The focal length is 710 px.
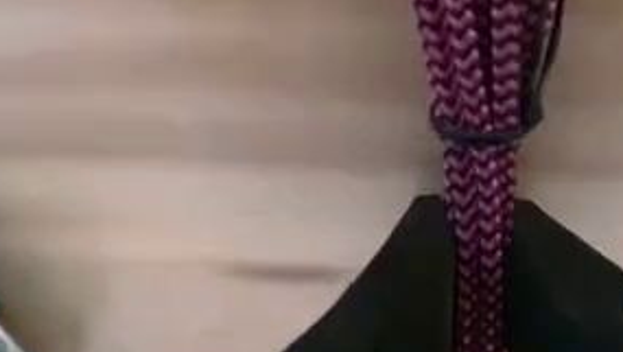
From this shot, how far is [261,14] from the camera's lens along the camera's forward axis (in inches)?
3.80

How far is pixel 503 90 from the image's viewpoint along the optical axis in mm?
84

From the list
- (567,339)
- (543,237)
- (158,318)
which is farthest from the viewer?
(158,318)

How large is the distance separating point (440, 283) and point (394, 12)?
37 mm

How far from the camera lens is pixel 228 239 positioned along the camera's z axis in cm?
12.1

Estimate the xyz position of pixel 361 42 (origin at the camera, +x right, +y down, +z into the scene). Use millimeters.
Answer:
(7, -18, 96)

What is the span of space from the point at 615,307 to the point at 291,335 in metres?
0.07

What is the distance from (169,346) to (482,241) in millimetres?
69

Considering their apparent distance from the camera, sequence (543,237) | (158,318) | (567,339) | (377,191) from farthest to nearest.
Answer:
(158,318)
(377,191)
(543,237)
(567,339)

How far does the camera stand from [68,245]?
0.13 m

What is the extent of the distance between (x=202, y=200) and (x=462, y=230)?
1.72 inches

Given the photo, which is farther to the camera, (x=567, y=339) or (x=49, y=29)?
(x=49, y=29)

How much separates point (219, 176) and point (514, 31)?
53 mm

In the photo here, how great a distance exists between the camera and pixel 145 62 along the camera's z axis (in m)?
0.10

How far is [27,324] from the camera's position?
0.14 metres

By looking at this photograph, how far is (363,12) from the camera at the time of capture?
9.4 cm

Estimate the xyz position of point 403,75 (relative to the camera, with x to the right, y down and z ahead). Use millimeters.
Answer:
(13, -14, 98)

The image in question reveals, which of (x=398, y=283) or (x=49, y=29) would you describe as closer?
(x=398, y=283)

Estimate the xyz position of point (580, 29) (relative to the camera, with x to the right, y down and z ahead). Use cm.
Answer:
(3.6, -1.9, 8.9)

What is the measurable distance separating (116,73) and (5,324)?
6.1 cm

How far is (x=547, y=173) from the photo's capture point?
10.2 cm

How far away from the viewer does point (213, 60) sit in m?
0.10

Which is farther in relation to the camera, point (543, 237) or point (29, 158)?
point (29, 158)
